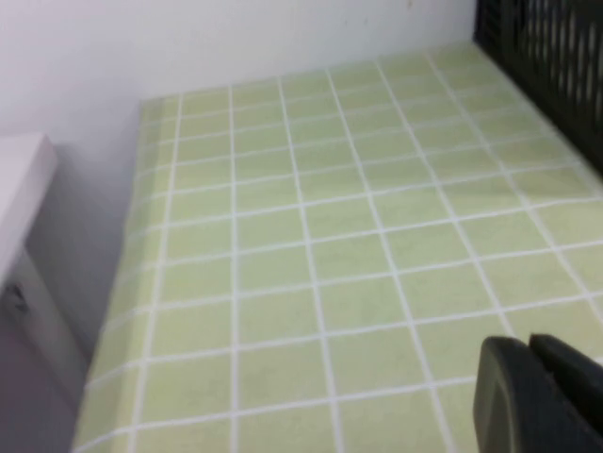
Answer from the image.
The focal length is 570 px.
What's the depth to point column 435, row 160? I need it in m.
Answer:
0.439 meters.
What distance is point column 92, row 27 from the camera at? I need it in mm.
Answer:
527 millimeters.
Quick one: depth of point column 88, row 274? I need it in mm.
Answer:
708 millimeters.
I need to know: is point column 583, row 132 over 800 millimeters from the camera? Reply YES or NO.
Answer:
NO.
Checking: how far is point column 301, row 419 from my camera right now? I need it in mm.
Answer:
277 millimeters.
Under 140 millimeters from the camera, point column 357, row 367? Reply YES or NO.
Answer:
NO.
